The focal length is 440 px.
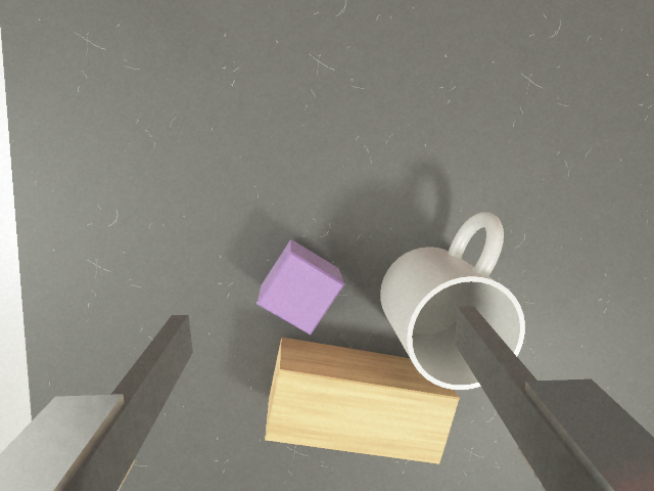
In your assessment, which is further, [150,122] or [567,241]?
[567,241]

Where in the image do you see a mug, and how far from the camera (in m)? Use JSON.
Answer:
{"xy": [439, 311], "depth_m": 0.341}

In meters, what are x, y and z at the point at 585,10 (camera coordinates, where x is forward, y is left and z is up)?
(0.305, -0.180, 0.164)

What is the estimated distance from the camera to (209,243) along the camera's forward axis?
1.048ft

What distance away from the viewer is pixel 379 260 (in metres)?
0.332

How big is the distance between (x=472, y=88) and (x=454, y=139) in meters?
0.037

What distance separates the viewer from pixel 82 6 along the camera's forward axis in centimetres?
28.0

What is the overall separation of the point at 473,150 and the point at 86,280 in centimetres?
29.8

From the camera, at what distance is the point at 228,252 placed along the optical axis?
32.2 cm

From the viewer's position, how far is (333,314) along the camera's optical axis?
339 millimetres

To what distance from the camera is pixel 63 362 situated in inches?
12.98

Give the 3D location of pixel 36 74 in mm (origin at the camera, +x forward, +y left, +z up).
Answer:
(287, 191, 112)

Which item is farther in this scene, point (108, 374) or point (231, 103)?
point (108, 374)

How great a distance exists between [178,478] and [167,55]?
1.064 feet

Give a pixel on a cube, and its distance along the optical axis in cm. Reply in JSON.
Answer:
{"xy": [300, 287], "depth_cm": 28.8}

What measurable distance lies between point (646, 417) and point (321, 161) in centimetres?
36.0

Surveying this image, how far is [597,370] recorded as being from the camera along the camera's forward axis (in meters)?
0.368

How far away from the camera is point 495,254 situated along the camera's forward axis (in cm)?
26.3

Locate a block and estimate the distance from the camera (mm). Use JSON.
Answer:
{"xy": [357, 403], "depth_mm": 297}

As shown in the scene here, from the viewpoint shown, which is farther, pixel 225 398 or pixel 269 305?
pixel 225 398
